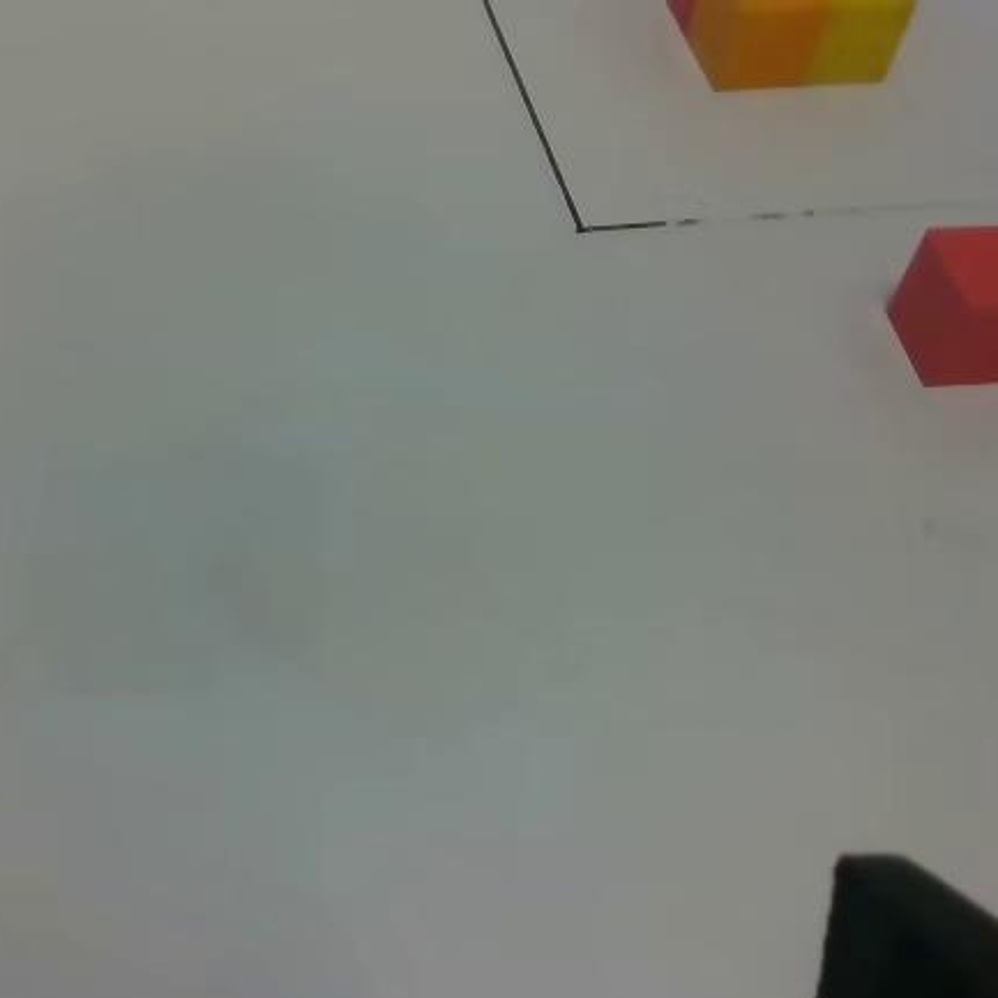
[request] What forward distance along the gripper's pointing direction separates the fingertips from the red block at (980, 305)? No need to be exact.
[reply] ~36 cm
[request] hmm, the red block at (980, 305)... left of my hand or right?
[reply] Right
